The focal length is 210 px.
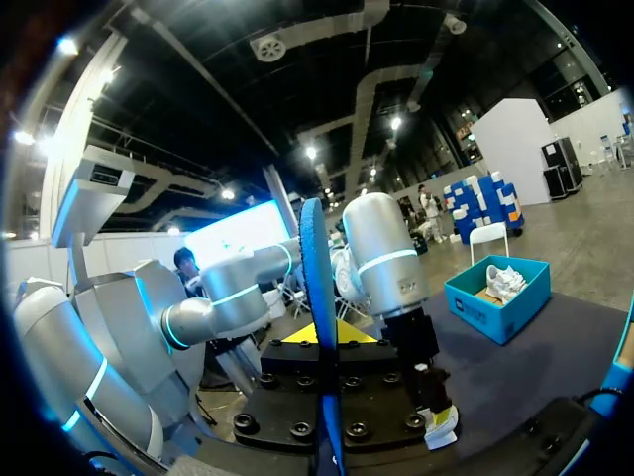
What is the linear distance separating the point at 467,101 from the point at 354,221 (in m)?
7.31

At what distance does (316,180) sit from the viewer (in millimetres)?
6870

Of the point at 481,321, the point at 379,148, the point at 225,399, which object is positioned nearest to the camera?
the point at 481,321

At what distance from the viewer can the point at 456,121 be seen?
519.6cm

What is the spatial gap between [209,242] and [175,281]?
1472mm

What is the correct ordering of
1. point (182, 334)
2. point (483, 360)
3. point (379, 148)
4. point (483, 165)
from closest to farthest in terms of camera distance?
1. point (182, 334)
2. point (483, 360)
3. point (483, 165)
4. point (379, 148)

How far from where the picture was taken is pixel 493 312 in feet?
1.45

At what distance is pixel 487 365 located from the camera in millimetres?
387

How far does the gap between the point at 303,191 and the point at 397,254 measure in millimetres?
6910

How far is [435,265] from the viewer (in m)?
3.65

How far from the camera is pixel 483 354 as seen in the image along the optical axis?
438 millimetres

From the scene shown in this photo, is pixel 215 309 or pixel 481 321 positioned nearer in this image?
pixel 215 309

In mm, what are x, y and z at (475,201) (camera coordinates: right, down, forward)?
(3081, -901, 3627)

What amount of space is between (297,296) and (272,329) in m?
1.00

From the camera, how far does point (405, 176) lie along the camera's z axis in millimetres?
6994

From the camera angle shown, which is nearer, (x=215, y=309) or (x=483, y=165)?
(x=215, y=309)

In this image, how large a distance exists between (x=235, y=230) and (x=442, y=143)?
719.3cm

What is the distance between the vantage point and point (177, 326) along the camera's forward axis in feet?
1.24

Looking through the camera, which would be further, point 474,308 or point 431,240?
point 431,240

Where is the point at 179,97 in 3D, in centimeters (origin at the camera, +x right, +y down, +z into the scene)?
(-272.9, -264.2, 229.9)

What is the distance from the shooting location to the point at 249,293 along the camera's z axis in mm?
419

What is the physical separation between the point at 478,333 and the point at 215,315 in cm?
79.0

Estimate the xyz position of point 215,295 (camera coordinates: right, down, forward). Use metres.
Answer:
(-0.246, 0.109, 0.388)
